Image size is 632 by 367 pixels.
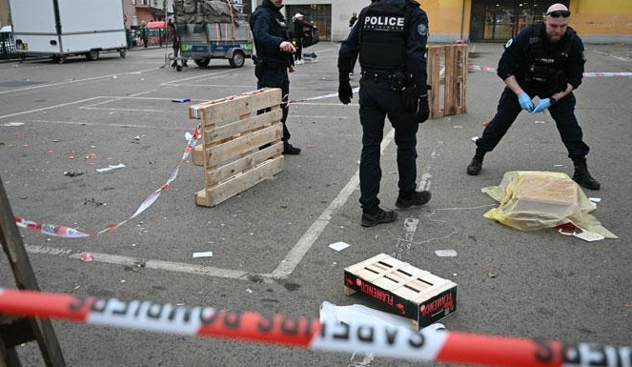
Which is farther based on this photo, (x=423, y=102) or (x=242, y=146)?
(x=242, y=146)

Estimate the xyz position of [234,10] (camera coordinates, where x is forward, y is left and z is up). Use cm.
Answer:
(2103, 311, 662)

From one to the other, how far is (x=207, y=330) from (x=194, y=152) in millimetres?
4077

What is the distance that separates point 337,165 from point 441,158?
1457 mm

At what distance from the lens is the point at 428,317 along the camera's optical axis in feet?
11.1

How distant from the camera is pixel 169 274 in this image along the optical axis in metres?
4.20

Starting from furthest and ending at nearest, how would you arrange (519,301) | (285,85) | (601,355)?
(285,85) > (519,301) > (601,355)

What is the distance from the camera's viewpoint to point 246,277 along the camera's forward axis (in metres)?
4.11

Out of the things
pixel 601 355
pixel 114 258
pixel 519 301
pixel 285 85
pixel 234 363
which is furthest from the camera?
pixel 285 85

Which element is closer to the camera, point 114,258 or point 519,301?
point 519,301

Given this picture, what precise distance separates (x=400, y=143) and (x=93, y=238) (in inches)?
116

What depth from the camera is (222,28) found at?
2010 cm

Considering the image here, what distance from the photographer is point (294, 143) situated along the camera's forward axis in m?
8.46

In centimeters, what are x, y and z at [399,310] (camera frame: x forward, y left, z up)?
(346, -53, -80)

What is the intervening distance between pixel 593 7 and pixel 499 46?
20.7ft

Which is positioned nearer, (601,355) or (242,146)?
(601,355)

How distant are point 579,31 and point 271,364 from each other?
3820 cm

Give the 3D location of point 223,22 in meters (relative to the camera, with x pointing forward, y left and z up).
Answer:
(20.02, 3.38, 5.89)

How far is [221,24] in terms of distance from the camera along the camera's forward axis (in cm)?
2001

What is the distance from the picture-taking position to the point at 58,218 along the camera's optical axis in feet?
17.8

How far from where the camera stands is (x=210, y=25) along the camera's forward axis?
1974cm

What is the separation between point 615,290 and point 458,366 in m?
1.55

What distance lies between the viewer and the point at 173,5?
20.1 m
